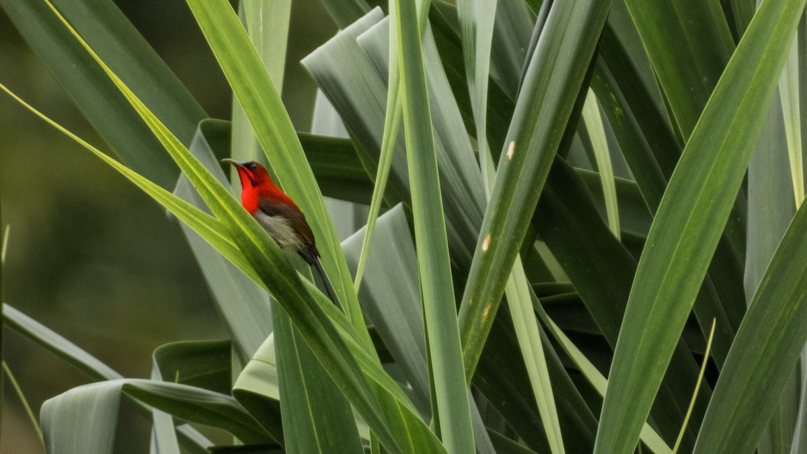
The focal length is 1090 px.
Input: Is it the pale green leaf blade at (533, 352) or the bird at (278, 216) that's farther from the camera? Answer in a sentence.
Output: The bird is the farther one.
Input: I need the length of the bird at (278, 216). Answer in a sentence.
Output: My estimate is 4.5 inches.
